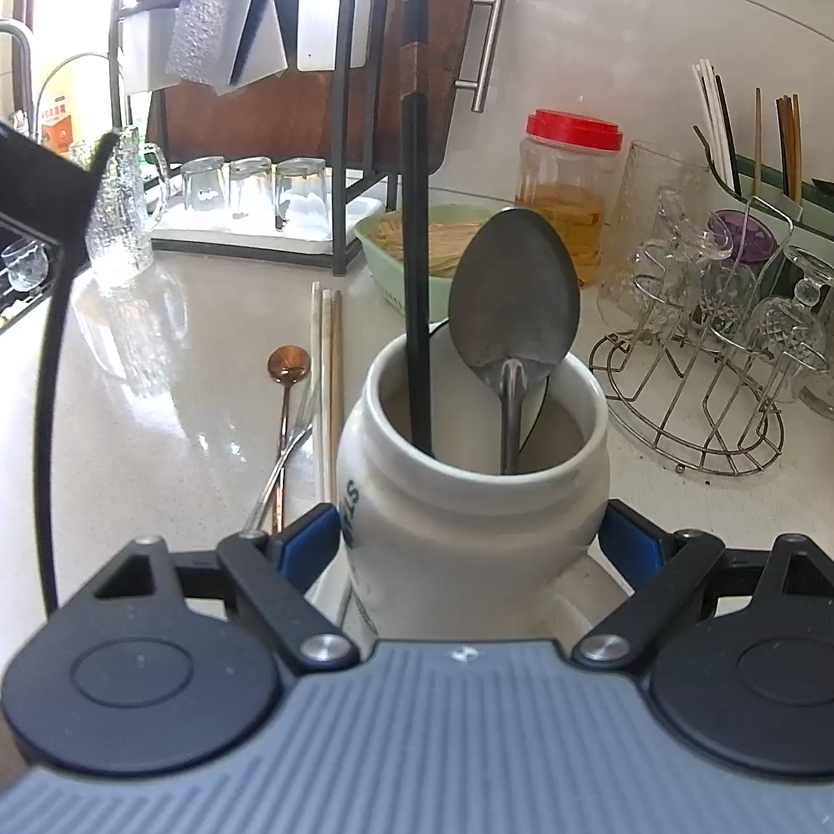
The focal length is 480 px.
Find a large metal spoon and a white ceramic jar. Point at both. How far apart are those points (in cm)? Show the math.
Large metal spoon: at (514, 296), depth ≈ 10.4 cm
White ceramic jar: at (453, 554), depth ≈ 9.7 cm
Difference across the image ≈ 5.7 cm
Depth difference = 10.4 - 9.7 = 0.7 cm
Distance = √(difference across the image² + depth difference²) = √(5.7² + 0.7²) = 5.7 cm
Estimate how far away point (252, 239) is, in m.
0.44
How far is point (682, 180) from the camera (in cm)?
37.3
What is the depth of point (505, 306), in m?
0.10
